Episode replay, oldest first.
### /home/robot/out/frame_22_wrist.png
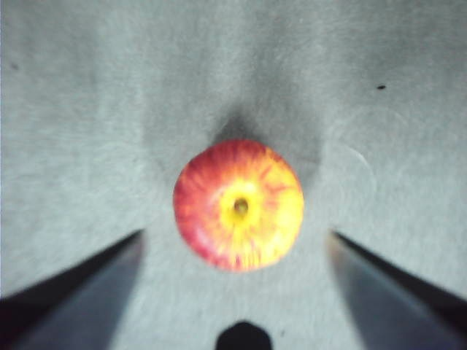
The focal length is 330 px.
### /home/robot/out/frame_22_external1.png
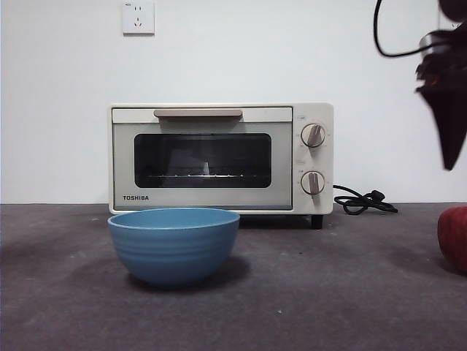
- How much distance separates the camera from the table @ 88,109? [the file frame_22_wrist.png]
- about 9.1 inches
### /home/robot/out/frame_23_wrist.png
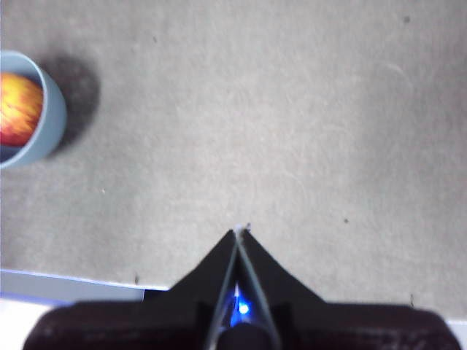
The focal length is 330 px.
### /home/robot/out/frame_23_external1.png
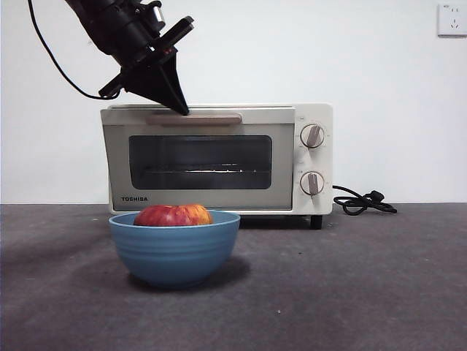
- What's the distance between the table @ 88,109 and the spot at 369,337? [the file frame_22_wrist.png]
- about 8.5 inches
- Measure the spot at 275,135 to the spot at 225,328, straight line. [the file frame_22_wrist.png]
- about 6.0 inches
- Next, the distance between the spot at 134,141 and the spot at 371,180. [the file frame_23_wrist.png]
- about 9.3 inches
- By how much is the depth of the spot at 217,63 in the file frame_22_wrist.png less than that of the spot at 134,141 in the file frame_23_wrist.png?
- 5.1 inches
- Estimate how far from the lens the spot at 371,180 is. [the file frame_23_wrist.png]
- about 11.3 inches
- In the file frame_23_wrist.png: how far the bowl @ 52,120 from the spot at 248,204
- about 8.3 inches
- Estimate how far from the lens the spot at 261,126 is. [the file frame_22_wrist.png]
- about 8.8 inches
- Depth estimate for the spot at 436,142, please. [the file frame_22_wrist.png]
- about 8.6 inches
